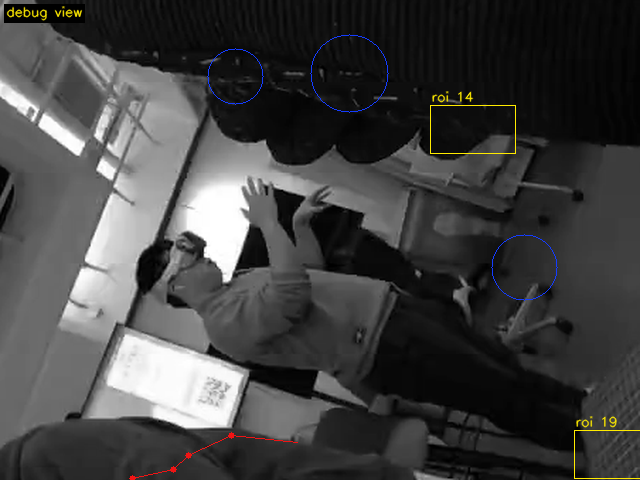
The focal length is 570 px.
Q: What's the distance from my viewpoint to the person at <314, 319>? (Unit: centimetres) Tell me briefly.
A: It's 144.6 cm away.
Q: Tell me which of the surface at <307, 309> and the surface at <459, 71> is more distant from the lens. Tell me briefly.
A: the surface at <307, 309>
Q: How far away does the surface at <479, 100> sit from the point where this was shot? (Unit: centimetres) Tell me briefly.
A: Roughly 7.4 cm from the viewpoint.
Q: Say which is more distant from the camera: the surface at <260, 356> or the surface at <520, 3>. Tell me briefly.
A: The surface at <260, 356>, it's more distant.
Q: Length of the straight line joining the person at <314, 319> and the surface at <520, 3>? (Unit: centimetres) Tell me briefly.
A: I'd say 139.9 cm.
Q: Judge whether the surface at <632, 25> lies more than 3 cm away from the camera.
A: yes
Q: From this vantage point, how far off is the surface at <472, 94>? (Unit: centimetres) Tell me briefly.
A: It's about 7.4 cm away.
